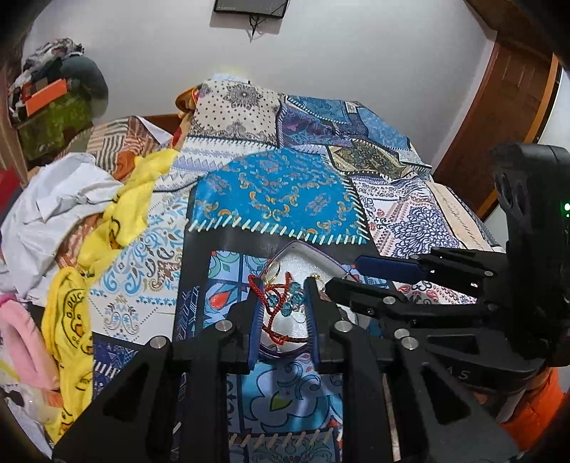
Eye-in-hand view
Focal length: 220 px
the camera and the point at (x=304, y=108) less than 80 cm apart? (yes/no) Yes.
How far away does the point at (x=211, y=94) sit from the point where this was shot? 46.0 cm, roughly.
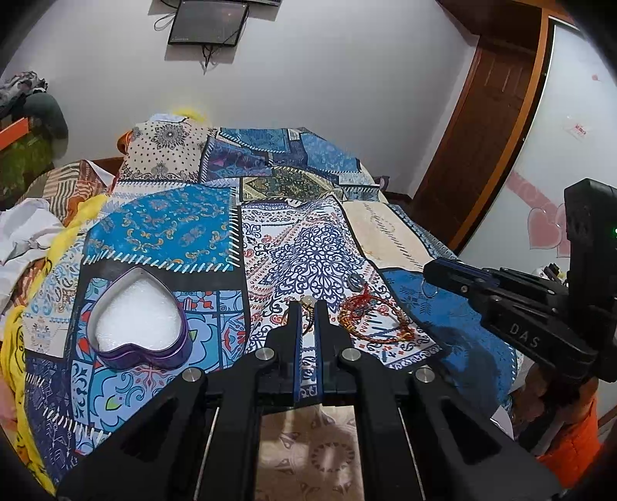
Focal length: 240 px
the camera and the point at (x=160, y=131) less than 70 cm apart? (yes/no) Yes.
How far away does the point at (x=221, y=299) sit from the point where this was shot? 23.4 cm, roughly.
